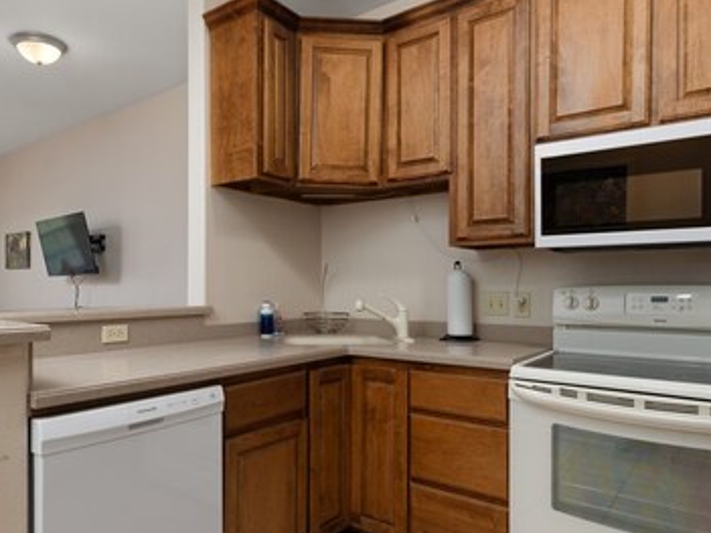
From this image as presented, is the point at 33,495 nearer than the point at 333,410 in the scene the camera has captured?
Yes

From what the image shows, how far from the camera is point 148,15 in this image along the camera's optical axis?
113 inches

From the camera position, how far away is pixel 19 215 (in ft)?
17.9

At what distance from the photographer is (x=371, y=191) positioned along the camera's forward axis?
2559mm

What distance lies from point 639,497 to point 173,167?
367 centimetres

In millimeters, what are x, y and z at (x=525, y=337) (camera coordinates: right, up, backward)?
(730, -316, -2410)

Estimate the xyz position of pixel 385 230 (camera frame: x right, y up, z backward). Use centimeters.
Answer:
(14, 19, -281)

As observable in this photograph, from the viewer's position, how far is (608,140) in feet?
6.40

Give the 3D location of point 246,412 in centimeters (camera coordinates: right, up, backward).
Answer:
(-37, -49, -170)

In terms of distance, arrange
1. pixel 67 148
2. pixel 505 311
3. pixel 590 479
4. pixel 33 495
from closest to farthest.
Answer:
1. pixel 33 495
2. pixel 590 479
3. pixel 505 311
4. pixel 67 148

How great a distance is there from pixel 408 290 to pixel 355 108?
3.05 ft

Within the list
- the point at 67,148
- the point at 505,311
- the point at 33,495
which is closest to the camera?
the point at 33,495

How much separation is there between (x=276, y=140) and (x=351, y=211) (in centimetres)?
73

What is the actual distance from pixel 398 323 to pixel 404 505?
2.63ft

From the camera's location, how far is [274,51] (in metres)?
2.33

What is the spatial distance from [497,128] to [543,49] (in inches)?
12.5

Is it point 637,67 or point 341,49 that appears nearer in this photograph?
point 637,67

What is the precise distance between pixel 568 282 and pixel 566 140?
2.01ft

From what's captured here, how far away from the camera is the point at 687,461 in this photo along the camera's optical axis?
1548 mm

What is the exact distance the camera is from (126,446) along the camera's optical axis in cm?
129

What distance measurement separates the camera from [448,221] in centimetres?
240

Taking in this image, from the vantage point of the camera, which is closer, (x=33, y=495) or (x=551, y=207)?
(x=33, y=495)

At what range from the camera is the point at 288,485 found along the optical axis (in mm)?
1870
